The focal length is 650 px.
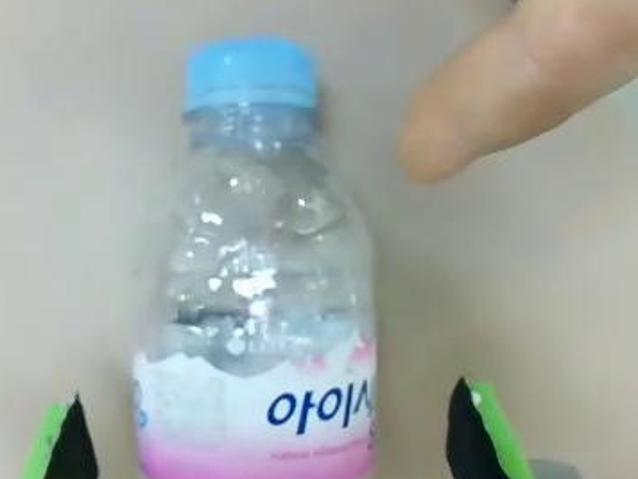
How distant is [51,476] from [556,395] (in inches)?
5.64

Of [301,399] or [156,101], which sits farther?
[156,101]

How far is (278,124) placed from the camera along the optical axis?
14.0 centimetres

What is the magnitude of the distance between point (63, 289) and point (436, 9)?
13.3 cm

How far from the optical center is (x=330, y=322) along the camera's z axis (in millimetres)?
127

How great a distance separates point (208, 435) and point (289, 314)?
2.9 centimetres

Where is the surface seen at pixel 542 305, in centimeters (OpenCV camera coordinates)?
(6.6, 1.9, 18.5)

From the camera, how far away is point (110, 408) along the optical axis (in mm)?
173

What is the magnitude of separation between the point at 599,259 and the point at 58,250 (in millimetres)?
158

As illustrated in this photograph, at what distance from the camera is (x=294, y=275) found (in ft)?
0.424

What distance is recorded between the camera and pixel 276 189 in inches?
5.38

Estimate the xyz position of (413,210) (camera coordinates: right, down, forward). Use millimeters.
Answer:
(26, -8, 181)

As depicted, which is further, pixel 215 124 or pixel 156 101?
pixel 156 101

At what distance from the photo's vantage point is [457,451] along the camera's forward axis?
136mm

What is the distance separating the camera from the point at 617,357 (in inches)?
7.37

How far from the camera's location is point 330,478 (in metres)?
0.128

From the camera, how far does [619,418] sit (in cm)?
18.8

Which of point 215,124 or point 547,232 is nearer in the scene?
point 215,124

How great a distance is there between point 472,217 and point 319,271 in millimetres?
69

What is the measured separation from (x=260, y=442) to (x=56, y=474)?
0.132 ft

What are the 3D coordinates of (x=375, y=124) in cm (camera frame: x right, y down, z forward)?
(1.6, -3.2, 17.9)
